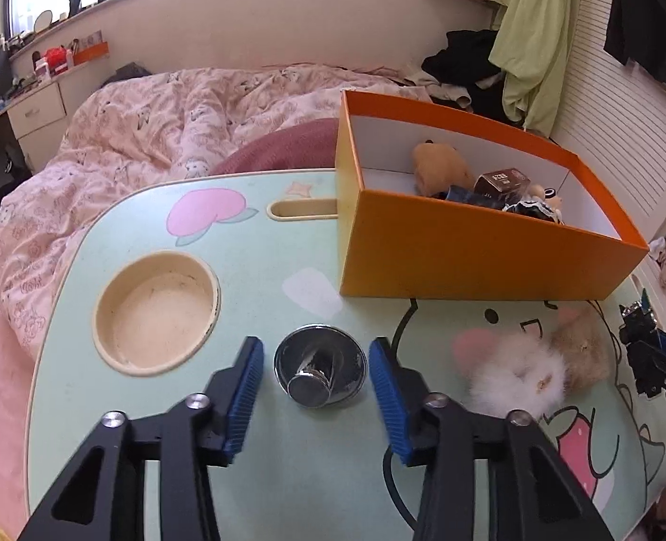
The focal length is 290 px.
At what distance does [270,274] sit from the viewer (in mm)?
158

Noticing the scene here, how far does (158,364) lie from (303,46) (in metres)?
1.378

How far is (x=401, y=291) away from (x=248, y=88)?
2.882ft

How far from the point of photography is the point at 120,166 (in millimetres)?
537

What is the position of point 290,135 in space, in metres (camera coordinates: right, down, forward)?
(-0.042, -0.141, 0.278)

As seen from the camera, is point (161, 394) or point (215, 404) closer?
point (215, 404)

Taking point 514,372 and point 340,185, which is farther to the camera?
point 340,185

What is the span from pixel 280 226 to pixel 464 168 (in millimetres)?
141

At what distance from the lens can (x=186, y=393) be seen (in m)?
0.110

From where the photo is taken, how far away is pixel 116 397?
0.330 ft

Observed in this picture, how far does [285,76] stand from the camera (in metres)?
0.794

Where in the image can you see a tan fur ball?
(584, 351)

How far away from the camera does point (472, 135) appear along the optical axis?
0.658 feet

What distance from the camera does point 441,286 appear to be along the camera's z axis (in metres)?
0.147

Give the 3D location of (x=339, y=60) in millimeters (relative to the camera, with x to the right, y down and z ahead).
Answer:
(46, -963, 1089)

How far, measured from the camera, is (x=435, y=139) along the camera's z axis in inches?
8.10

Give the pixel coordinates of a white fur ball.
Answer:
(518,379)

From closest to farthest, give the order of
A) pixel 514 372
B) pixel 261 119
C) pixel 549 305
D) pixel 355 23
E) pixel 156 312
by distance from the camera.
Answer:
pixel 514 372 → pixel 156 312 → pixel 549 305 → pixel 261 119 → pixel 355 23

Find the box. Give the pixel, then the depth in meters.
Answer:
(466, 257), 0.127 meters

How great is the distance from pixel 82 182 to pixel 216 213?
0.523m
